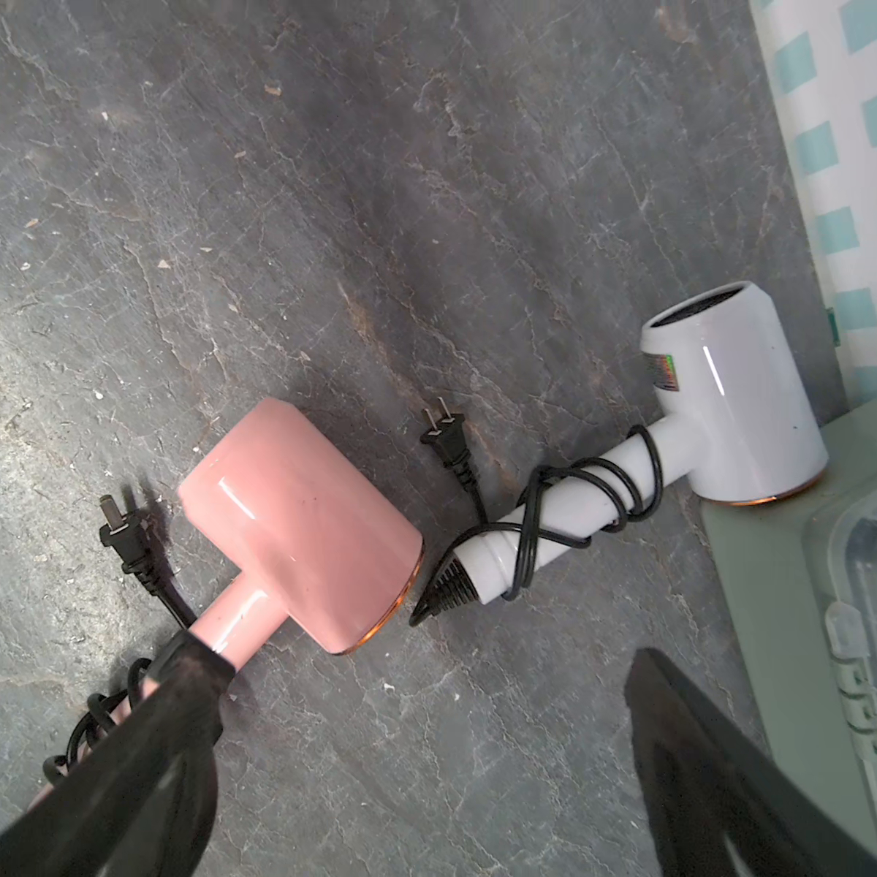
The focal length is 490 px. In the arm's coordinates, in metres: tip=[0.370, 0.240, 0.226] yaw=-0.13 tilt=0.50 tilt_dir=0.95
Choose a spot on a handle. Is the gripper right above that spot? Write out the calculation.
Handle: at (247, 613)
Spot straight below the gripper: (337, 531)
Offset right in the picture ≈ -0.043 m
Offset up in the picture ≈ -0.043 m
Picture right, in the arm's axes = (cos(yaw), sin(yaw)) = (cos(-0.13), sin(-0.13)) = (0.992, -0.130)
Picture up, in the arm's axes = (-sin(yaw), cos(yaw)) = (0.130, 0.992)
Move = offset right × picture right + offset up × picture up = -0.043 × (0.992, -0.130) + (-0.043) × (0.130, 0.992) = (-0.048, -0.037) m
Target = tip + move = (0.370, 0.240) + (-0.048, -0.037) = (0.322, 0.203) m
Length of the move = √((-0.048)² + (-0.037)²) = 0.061 m
Lined up (within 0.02 m)? 0.061 ≥ 0.02, so no
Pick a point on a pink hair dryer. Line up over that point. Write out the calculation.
Pink hair dryer: at (286, 506)
Spot straight below the gripper: (337, 531)
Offset right in the picture ≈ -0.024 m
Offset up in the picture ≈ 0.012 m
Picture right, in the arm's axes = (cos(yaw), sin(yaw)) = (cos(-0.13), sin(-0.13)) = (0.992, -0.130)
Picture up, in the arm's axes = (-sin(yaw), cos(yaw)) = (0.130, 0.992)
Move = offset right × picture right + offset up × picture up = -0.024 × (0.992, -0.130) + 0.012 × (0.130, 0.992) = (-0.022, 0.015) m
Target = tip + move = (0.370, 0.240) + (-0.022, 0.015) = (0.348, 0.255) m
Length of the move = √((-0.022)² + 0.015²) = 0.027 m
Lined up before moving (within 0.02 m)? 0.027 ≥ 0.02, so no
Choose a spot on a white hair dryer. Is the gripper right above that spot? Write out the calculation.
White hair dryer: at (734, 433)
Spot straight below the gripper: (337, 531)
Offset right in the picture ≈ 0.228 m
Offset up in the picture ≈ 0.043 m
Picture right, in the arm's axes = (cos(yaw), sin(yaw)) = (cos(-0.13), sin(-0.13)) = (0.992, -0.130)
Picture up, in the arm's axes = (-sin(yaw), cos(yaw)) = (0.130, 0.992)
Move = offset right × picture right + offset up × picture up = 0.228 × (0.992, -0.130) + 0.043 × (0.130, 0.992) = (0.232, 0.013) m
Target = tip + move = (0.370, 0.240) + (0.232, 0.013) = (0.602, 0.253) m
Length of the move = √(0.232² + 0.013²) = 0.232 m
Lined up (within 0.02 m)? 0.232 ≥ 0.02, so no
